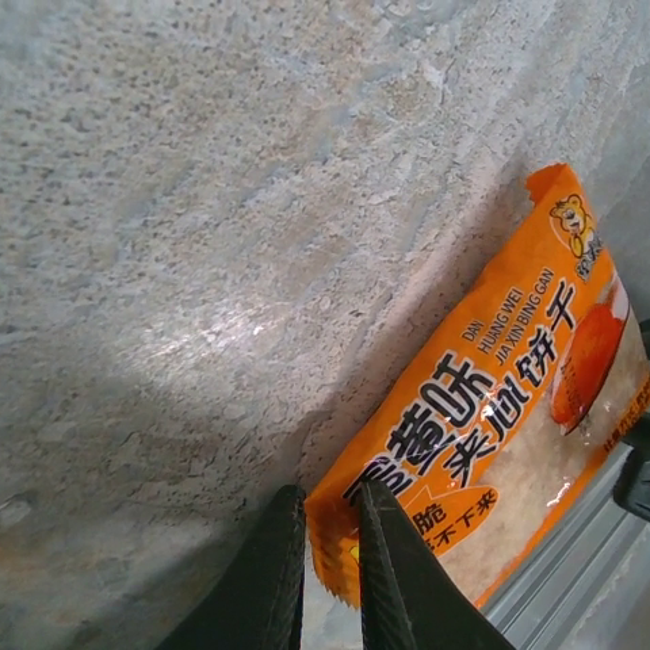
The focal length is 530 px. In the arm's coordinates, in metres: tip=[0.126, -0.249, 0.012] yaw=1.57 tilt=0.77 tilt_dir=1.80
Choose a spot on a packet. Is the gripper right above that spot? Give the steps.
Packet: at (503, 406)
Going straight down, the gripper lands at: (332, 510)
Offset right in the image: about 0.036 m
Offset up in the image: about 0.013 m
Image right, in the arm's axes = (cos(yaw), sin(yaw)) = (cos(1.57), sin(1.57)) = (0.001, 1.000)
Image up, in the arm's axes = (-sin(yaw), cos(yaw)) = (-1.000, 0.001)
Move = offset right * image right + offset up * image up = 0.036 * (0.001, 1.000) + 0.013 * (-1.000, 0.001) = (-0.013, 0.036) m
Target = tip + move = (0.126, -0.249) + (-0.013, 0.036) = (0.113, -0.213) m
Length of the move = sqrt((-0.013)^2 + 0.036^2) = 0.038 m
Lined up (within 0.02 m)? 0.038 >= 0.02, so no
